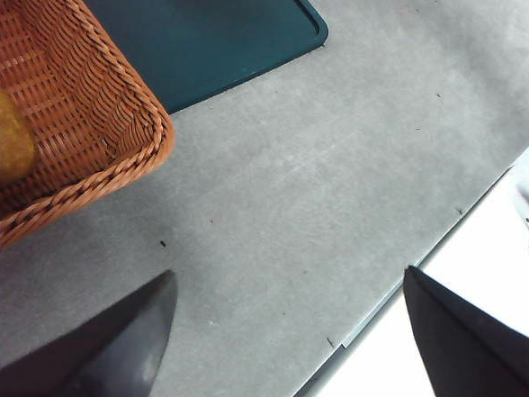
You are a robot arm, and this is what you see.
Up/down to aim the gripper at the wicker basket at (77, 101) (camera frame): Up
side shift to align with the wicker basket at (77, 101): 6.8 inches to the left
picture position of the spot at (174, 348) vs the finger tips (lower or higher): Lower
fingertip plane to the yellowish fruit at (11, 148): 5.7 inches
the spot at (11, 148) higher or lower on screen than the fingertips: Higher
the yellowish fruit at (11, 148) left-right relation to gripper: Left
